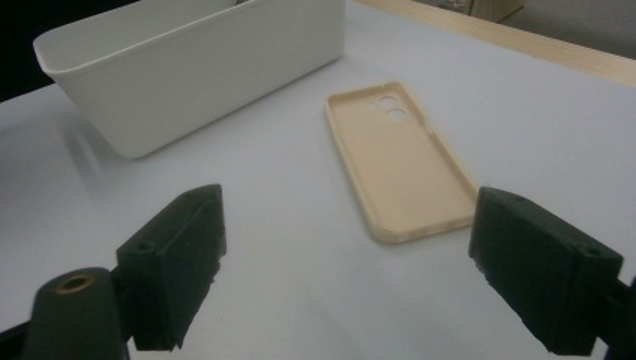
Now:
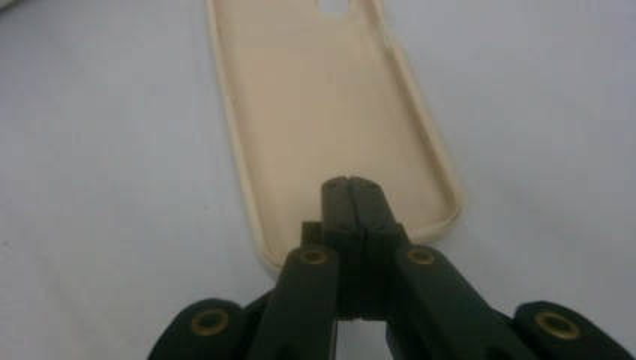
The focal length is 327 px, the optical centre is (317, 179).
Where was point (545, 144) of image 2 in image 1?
[532, 177]
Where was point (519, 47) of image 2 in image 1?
[508, 131]
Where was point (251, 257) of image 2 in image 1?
[364, 234]
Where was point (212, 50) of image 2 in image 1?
[329, 136]
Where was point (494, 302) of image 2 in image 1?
hidden
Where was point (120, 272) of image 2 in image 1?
[287, 242]
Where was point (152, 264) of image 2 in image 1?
[305, 238]
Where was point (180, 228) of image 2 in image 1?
[321, 220]
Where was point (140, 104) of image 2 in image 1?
[291, 162]
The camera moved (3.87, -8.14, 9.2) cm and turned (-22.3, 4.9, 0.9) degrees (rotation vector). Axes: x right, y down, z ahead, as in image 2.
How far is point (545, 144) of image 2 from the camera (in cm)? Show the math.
Same point in image 1: (532, 177)
Lens distortion: small
Without the rotation = (532, 177) rotated by (22.3, -4.9, -0.9) degrees = (508, 43)
Parallax in y = 43 - 144 = -101 px
Pixels from centre = 43 - 179 = -136 px
Depth = (focal length * move down - pixels from centre * move ahead) / parallax = (327 * (-8.14) - (-136) * 9.2) / (-101) = (-2661.78 - (-1251.2)) / (-101) = -1410.58 / (-101) = 14.0 cm
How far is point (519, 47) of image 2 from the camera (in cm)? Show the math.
Same point in image 1: (508, 131)
Lens distortion: small
Without the rotation = (508, 131) rotated by (22.3, -4.9, -0.9) degrees = (495, -12)
Parallax in y = -12 - 47 = -59 px
Pixels from centre = -12 - 179 = -191 px
Depth = (focal length * move down - pixels from centre * move ahead) / parallax = (327 * (-8.14) - (-191) * 9.2) / (-59) = (-2661.78 - (-1757.2)) / (-59) = -904.58 / (-59) = 15.3 cm
